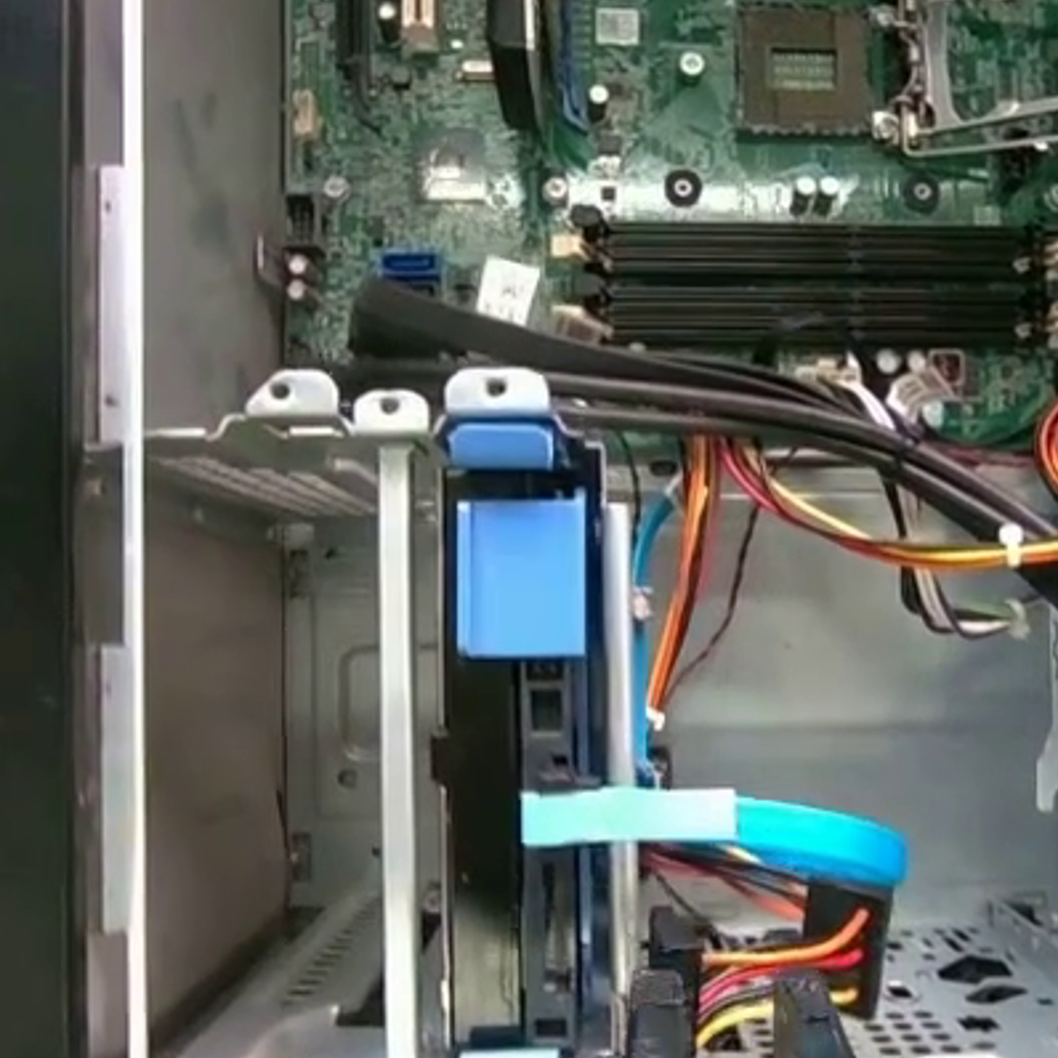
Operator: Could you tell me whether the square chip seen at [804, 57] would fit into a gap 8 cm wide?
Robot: yes
